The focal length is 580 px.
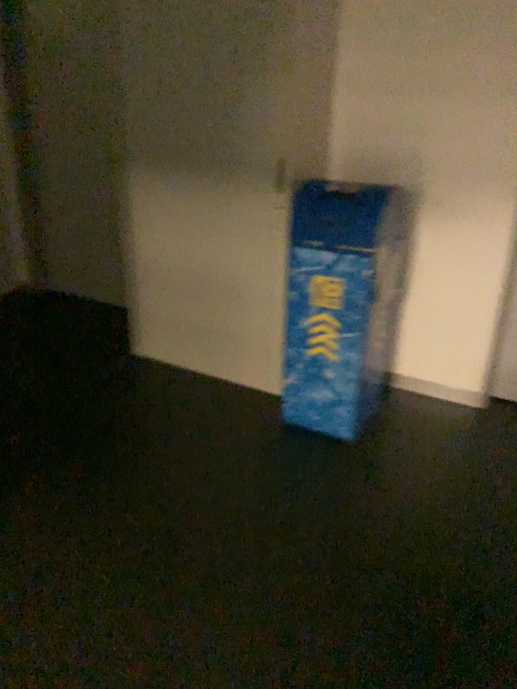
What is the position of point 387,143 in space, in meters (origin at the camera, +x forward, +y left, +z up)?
(2.69, -0.60, 0.90)

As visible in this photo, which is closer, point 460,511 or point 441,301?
point 460,511

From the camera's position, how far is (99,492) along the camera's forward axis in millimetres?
2197

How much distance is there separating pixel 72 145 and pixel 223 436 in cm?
236

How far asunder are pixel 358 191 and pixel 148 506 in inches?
56.7

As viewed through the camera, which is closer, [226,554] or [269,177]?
[226,554]

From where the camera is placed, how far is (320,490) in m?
2.26

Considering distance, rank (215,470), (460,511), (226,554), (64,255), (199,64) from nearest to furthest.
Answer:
(226,554) < (460,511) < (215,470) < (199,64) < (64,255)

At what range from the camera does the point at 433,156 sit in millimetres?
2600

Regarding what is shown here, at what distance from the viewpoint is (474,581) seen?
6.08 ft

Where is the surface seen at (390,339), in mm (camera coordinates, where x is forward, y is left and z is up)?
(2756, -632, -10)

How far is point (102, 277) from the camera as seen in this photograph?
4.09 metres

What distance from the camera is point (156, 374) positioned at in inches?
123

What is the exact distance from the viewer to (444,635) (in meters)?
1.65

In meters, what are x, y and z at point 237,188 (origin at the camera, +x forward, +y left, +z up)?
(2.69, 0.09, 0.69)

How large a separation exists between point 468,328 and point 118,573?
1.92m

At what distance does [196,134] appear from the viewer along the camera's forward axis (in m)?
2.69

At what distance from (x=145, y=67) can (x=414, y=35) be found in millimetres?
1219

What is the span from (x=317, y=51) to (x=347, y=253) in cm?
87

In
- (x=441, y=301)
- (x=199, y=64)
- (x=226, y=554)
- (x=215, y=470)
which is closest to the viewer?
(x=226, y=554)

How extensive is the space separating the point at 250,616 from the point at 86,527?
68 cm

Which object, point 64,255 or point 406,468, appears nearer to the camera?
point 406,468

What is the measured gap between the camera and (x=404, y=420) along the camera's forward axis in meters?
2.76
